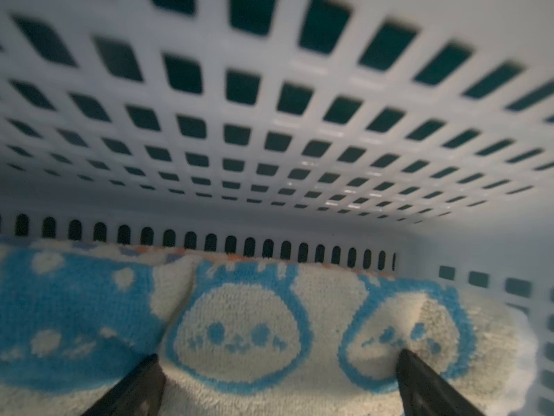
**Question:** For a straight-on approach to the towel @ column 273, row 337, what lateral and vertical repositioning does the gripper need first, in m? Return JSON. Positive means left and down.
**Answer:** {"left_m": 0.002, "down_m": -0.010}

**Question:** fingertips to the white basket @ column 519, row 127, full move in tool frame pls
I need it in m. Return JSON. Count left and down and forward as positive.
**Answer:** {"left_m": -0.060, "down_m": -0.080, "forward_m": -0.001}

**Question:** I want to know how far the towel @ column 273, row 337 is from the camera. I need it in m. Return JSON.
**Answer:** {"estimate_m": 0.088}

